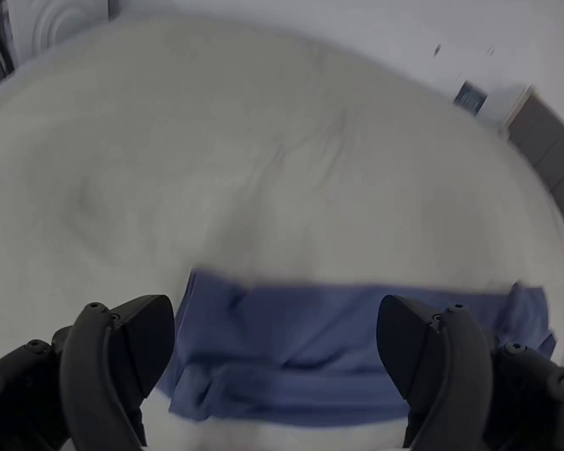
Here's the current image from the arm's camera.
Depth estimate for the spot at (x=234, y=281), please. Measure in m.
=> Its depth is about 0.245m.
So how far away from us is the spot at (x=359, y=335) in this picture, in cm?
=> 24.7cm or so.
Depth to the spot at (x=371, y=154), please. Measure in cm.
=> About 41.0cm from the camera.
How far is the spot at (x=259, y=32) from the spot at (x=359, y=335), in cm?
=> Estimated: 91.6cm.
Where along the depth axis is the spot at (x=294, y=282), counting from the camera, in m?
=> The depth is 0.261m.
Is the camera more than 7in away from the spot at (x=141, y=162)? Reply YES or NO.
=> YES.
